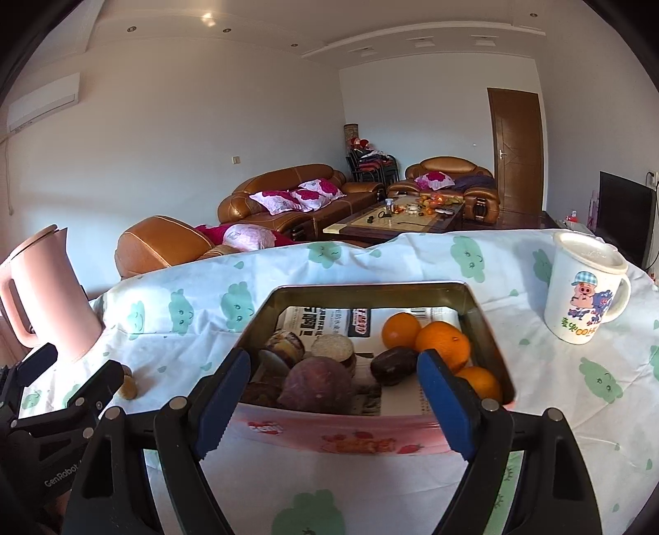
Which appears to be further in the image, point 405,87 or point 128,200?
point 405,87

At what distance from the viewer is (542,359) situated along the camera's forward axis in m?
0.169

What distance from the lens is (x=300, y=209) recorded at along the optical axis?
2407 millimetres

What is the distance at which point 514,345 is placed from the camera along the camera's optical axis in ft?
0.640

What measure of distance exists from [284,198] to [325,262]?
2.246 metres

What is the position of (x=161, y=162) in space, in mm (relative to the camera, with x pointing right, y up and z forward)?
(-1595, 1132, 1765)

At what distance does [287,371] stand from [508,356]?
0.655 feet

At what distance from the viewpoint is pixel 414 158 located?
3.724 m

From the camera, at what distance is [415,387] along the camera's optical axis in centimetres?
18.2

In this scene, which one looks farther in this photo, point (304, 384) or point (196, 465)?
point (304, 384)

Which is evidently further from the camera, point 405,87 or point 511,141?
point 405,87

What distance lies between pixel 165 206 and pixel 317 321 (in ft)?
7.872

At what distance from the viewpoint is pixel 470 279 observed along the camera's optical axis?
0.262 metres

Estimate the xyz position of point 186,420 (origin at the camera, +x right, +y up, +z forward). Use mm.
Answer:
(-46, -43, 61)

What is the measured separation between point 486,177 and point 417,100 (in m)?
1.773

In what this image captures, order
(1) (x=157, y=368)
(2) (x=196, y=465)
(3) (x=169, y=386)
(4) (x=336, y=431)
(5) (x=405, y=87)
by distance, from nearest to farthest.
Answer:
(2) (x=196, y=465) → (4) (x=336, y=431) → (3) (x=169, y=386) → (1) (x=157, y=368) → (5) (x=405, y=87)

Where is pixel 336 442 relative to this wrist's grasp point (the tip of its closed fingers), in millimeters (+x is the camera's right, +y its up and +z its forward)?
(1, -59, 2)

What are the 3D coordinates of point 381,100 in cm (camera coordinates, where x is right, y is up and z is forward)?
(85.1, 317.2, 347.9)

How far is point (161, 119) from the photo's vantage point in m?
1.603

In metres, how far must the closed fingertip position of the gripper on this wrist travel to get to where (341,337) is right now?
0.077

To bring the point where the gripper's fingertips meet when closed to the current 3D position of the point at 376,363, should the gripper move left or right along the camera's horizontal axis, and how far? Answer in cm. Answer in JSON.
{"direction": "right", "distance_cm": 3.2}

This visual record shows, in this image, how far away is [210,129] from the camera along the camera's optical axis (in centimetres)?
209.5

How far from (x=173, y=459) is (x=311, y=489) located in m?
0.117

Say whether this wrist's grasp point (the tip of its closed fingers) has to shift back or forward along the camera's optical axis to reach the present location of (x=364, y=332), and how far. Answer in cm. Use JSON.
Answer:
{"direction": "forward", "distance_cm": 12.1}

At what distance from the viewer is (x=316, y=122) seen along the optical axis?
340.4 centimetres

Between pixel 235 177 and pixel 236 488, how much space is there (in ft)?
9.648

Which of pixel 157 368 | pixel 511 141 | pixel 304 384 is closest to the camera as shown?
pixel 304 384
